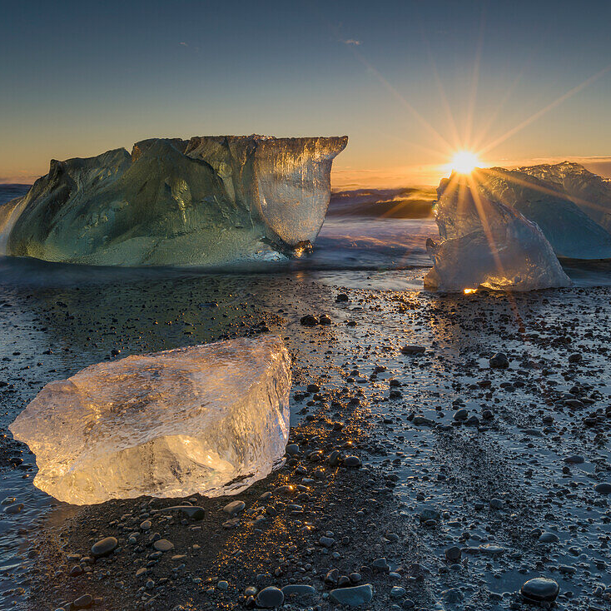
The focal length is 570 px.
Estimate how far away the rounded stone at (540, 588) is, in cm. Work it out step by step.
Opposite edges: (520, 590), (559, 590)
Real span ≈ 16.7 cm
Span in the image = 559 - 520 = 39 px
Distance = focal length × real span / span in the image = 570 × 16.7 / 39 = 244.1 cm
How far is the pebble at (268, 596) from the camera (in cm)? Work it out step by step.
Opposite edges: (256, 597), (284, 597)
Real span ≈ 12.2 cm
Span in the image = 284 - 256 = 28 px
Distance = focal length × real span / span in the image = 570 × 12.2 / 28 = 248.4 cm
